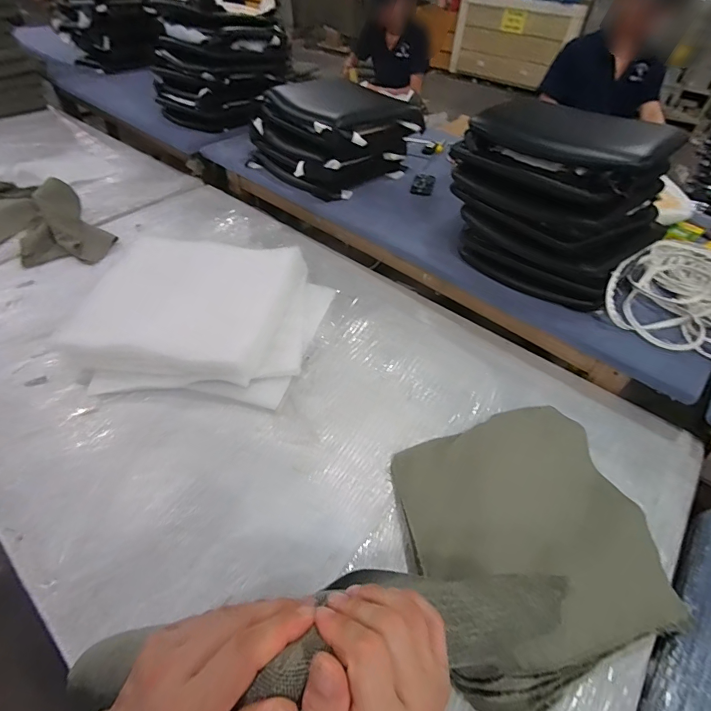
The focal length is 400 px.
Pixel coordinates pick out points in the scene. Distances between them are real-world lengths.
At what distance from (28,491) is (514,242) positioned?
1313mm

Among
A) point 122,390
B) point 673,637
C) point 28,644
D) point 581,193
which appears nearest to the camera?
point 673,637

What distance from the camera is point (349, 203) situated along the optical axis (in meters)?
1.466

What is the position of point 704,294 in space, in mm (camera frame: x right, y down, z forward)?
(941, -164, 1093)

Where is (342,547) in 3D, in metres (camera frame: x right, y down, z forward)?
(-0.026, 0.381, 0.797)

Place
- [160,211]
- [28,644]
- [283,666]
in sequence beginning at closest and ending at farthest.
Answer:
[283,666] → [28,644] → [160,211]

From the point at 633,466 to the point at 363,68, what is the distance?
2.512m

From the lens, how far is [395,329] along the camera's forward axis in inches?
47.53

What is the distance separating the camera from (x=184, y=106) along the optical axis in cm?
178.9

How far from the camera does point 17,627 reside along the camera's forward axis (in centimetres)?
120.6

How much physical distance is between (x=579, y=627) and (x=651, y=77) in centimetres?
207.9

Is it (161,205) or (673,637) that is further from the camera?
(161,205)

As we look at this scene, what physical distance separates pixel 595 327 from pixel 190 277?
1143mm

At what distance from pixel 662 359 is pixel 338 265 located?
973mm

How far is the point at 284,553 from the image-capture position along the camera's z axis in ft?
2.566

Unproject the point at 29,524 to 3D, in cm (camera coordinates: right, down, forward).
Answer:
(-66.4, 34.4, 80.4)

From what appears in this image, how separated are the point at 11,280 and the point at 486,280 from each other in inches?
60.30

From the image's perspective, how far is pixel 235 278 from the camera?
1.181m

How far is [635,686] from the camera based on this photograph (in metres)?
0.670

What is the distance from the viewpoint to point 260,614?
264 mm

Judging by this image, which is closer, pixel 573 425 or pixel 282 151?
pixel 573 425

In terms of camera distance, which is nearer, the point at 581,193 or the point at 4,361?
the point at 581,193

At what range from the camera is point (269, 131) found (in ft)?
4.911
